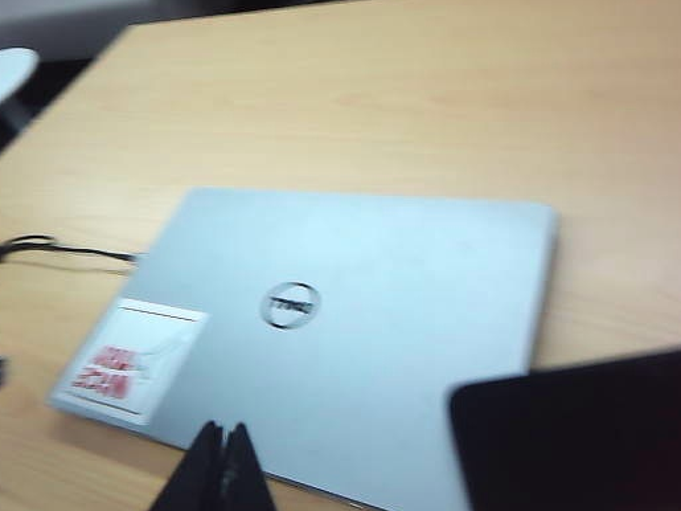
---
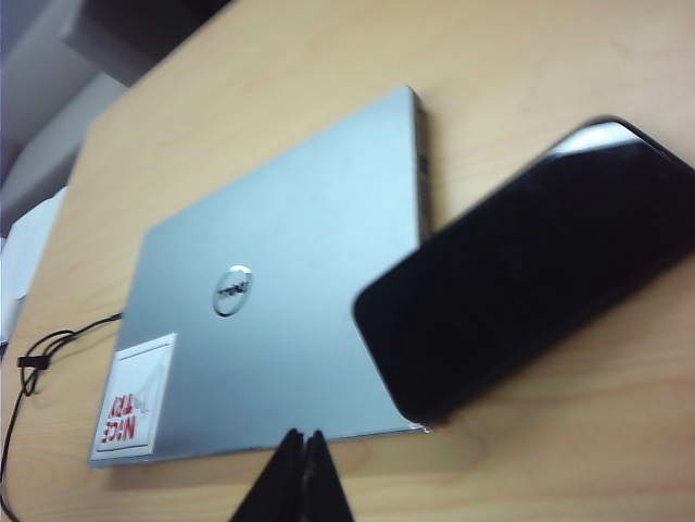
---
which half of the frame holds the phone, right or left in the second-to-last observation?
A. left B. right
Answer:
B. right
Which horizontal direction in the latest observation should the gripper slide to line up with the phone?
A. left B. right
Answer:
B. right
